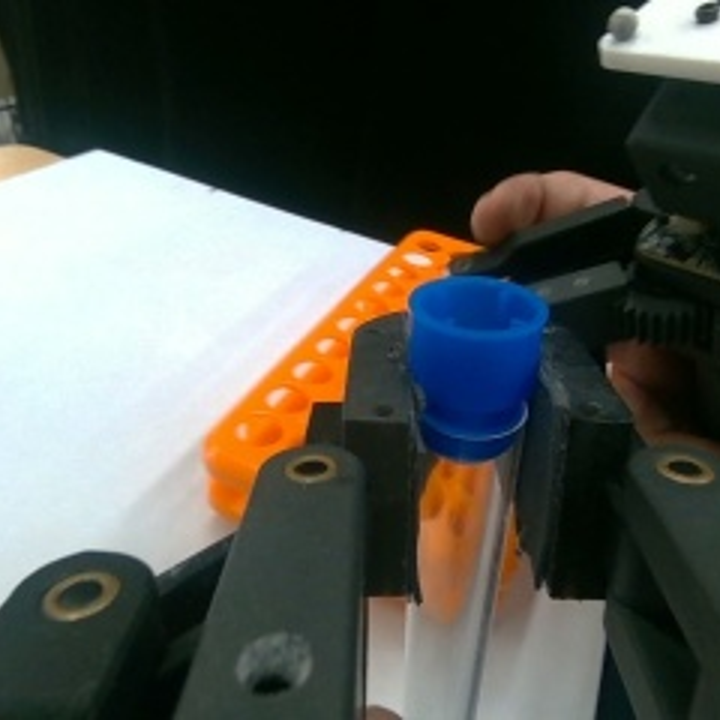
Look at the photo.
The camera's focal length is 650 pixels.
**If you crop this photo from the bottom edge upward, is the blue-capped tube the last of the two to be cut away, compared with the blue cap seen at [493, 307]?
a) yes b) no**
b

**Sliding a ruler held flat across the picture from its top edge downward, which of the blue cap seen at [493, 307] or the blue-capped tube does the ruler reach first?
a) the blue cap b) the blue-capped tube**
a

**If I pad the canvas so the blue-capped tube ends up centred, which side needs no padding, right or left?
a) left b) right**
a

